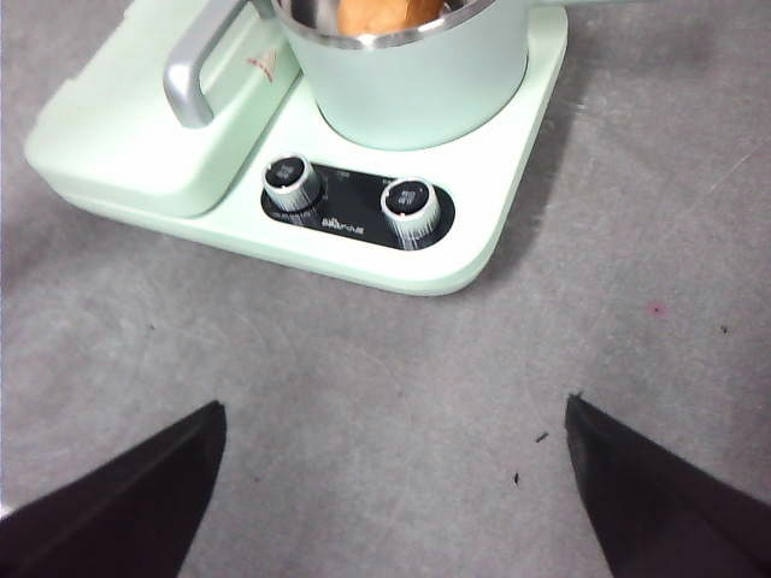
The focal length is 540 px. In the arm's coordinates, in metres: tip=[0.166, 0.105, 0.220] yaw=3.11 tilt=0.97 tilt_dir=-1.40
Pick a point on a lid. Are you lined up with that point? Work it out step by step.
Lid: at (109, 141)
Going straight down, the gripper lands at: (499, 544)
Error right in the image ≈ -0.232 m
Error up in the image ≈ 0.245 m
Image right, in the arm's axes = (cos(yaw), sin(yaw)) = (cos(3.11), sin(3.11)) = (-1.000, 0.032)
Image up, in the arm's axes = (-sin(yaw), cos(yaw)) = (-0.032, -1.000)
Move = error right * image right + error up * image up = -0.232 * (-1.000, 0.032) + 0.245 * (-0.032, -1.000) = (0.224, -0.252) m
Goal = tip + move = (0.166, 0.105) + (0.224, -0.252) = (0.390, -0.147) m
Length of the move = sqrt(0.224^2 + (-0.252)^2) = 0.337 m
Lined up (within 0.02 m)? 0.337 >= 0.02, so no
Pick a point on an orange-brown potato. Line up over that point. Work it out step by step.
Orange-brown potato: at (352, 24)
Going straight down, the gripper lands at: (499, 544)
Error right in the image ≈ -0.044 m
Error up in the image ≈ 0.256 m
Image right, in the arm's axes = (cos(yaw), sin(yaw)) = (cos(3.11), sin(3.11)) = (-1.000, 0.032)
Image up, in the arm's axes = (-sin(yaw), cos(yaw)) = (-0.032, -1.000)
Move = error right * image right + error up * image up = -0.044 * (-1.000, 0.032) + 0.256 * (-0.032, -1.000) = (0.036, -0.257) m
Goal = tip + move = (0.166, 0.105) + (0.036, -0.257) = (0.202, -0.152) m
Length of the move = sqrt(0.036^2 + (-0.257)^2) = 0.260 m
Lined up before the move (within 0.02 m)? 0.260 >= 0.02, so no
